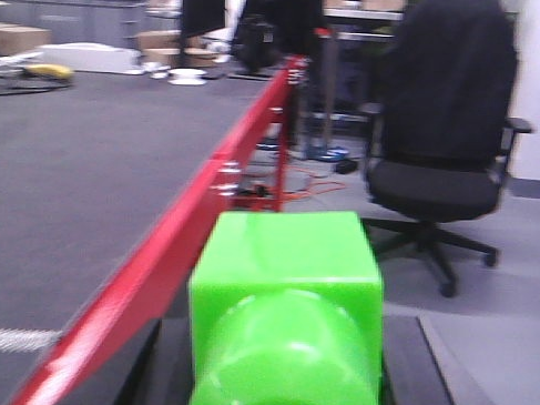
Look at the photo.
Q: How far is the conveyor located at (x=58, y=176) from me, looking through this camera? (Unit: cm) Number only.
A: 98.1
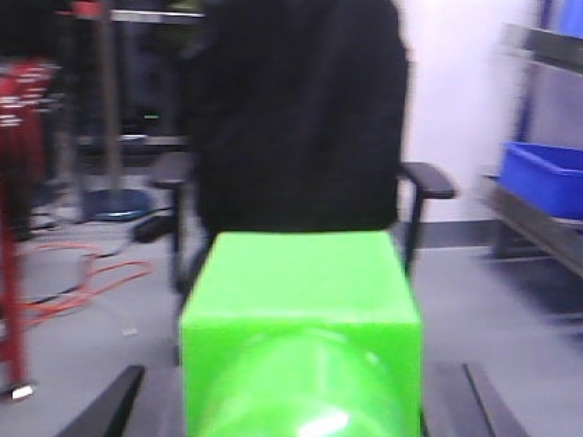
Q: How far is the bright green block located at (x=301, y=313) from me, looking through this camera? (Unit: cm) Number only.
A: 9.4
